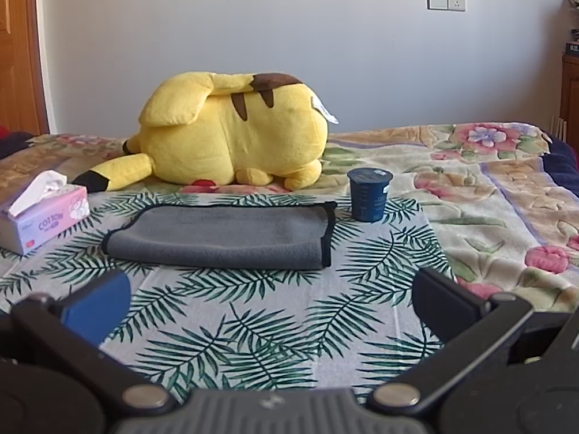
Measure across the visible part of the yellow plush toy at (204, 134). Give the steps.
Real size ≈ 20.8 cm
Endpoints: (204, 72), (205, 179)
Size in pixels = √((205 - 204)² + (179 - 72)²) = 107 px
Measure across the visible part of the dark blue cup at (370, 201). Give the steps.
Real size ≈ 7.7 cm
Endpoints: (370, 168), (370, 221)
Size in pixels = 221 - 168 = 53 px
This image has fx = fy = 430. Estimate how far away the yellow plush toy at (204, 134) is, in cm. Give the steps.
Depth = focal length × real size / size in pixels = 430 × 20.8 / 107 = 83.6 cm
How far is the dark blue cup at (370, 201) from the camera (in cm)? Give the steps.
Depth = focal length × real size / size in pixels = 430 × 7.7 / 53 = 62.5 cm
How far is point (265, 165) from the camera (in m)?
0.795
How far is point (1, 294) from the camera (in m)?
0.399
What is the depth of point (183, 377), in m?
0.311
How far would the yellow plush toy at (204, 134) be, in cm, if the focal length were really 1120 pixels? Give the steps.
Depth = focal length × real size / size in pixels = 1120 × 20.8 / 107 = 217.7 cm
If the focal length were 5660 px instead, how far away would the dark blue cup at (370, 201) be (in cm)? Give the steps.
Depth = focal length × real size / size in pixels = 5660 × 7.7 / 53 = 822.3 cm
